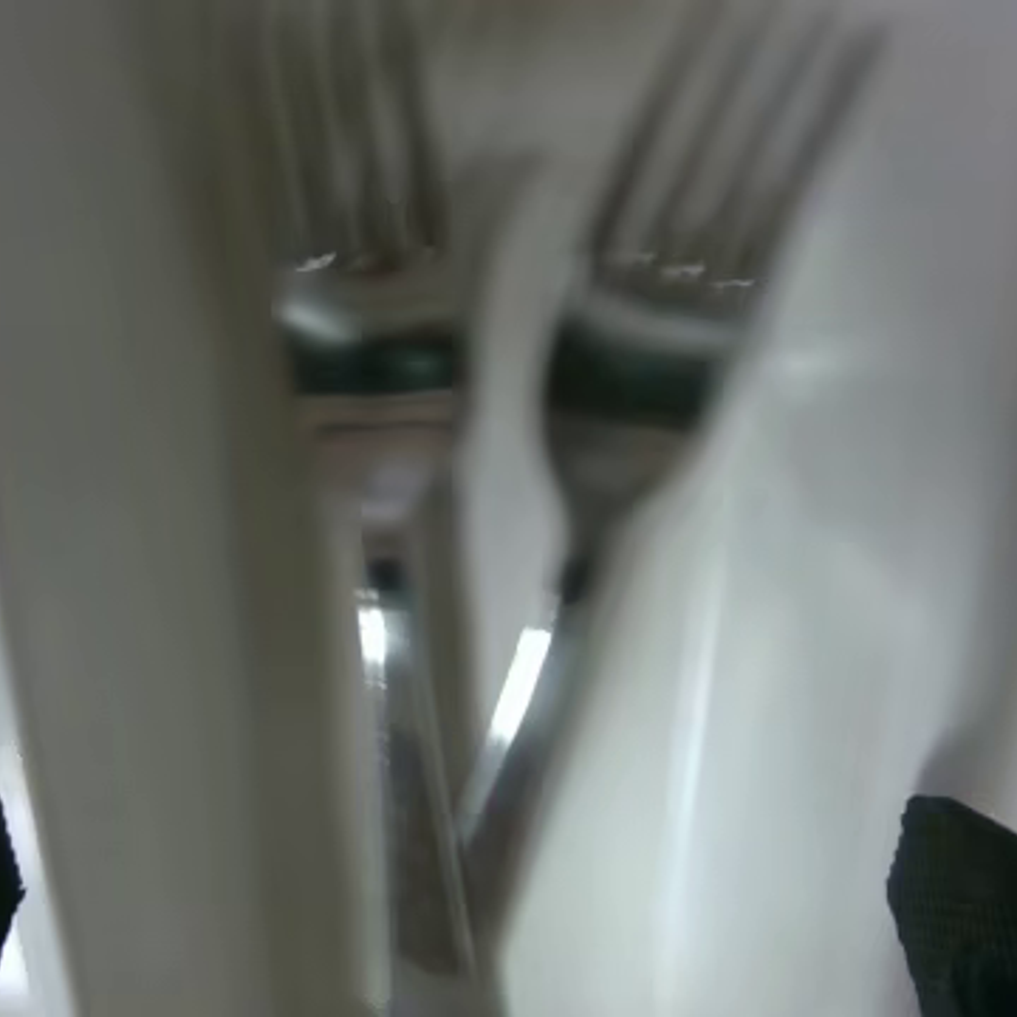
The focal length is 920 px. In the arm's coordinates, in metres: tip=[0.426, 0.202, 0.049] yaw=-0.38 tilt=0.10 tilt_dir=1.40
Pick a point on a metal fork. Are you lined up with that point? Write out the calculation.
Metal fork: at (755, 86)
Where the gripper would land: (451, 624)
Offset right in the picture ~ 0.038 m
Offset up in the picture ~ 0.077 m
Picture right, in the arm's axes = (cos(yaw), sin(yaw)) = (cos(-0.38), sin(-0.38)) = (0.929, -0.371)
Picture up, in the arm's axes = (-sin(yaw), cos(yaw)) = (0.371, 0.929)
Move = offset right * picture right + offset up * picture up = 0.038 * (0.929, -0.371) + 0.077 * (0.371, 0.929) = (0.064, 0.057) m
Goal = tip + move = (0.426, 0.202) + (0.064, 0.057) = (0.490, 0.259) m
Distance to move = sqrt(0.064**2 + 0.057**2) = 0.086 m
Lined up (within 0.02 m)? 0.086 >= 0.02, so no
